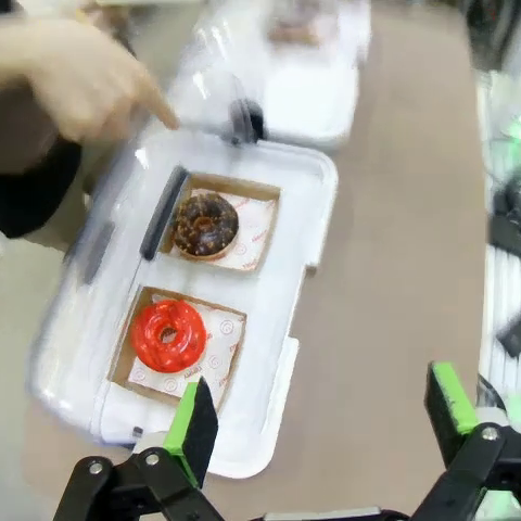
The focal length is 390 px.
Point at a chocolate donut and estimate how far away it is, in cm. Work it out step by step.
Location: (205, 230)
Edge pixels: (175, 226), (238, 226)
Span in the image = 238 - 175 = 63 px
Actual span ≈ 8.5 cm
Depth = focal length * actual span / span in the image = 390 * 8.5 / 63 = 52.6 cm
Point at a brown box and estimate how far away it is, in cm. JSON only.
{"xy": [237, 259], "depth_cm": 51.9}
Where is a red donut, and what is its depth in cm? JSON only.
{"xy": [167, 317], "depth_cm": 46.2}
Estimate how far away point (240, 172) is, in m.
0.569
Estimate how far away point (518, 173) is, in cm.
74.8
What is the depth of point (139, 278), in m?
0.323
